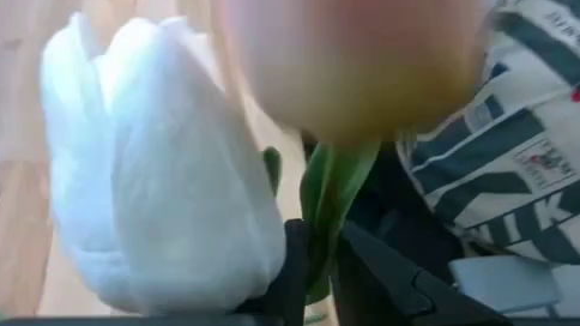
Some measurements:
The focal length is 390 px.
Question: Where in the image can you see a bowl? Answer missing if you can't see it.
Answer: missing

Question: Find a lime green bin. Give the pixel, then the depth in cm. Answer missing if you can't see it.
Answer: missing

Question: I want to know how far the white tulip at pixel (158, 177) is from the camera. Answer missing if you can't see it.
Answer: The camera is 6.7cm from the white tulip at pixel (158, 177).

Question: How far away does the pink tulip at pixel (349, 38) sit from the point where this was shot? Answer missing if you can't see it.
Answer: Its depth is about 7.2cm.

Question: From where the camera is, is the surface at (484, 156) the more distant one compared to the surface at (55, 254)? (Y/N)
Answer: Y.

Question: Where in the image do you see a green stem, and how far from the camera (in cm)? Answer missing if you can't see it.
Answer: (321, 209), 9.7cm

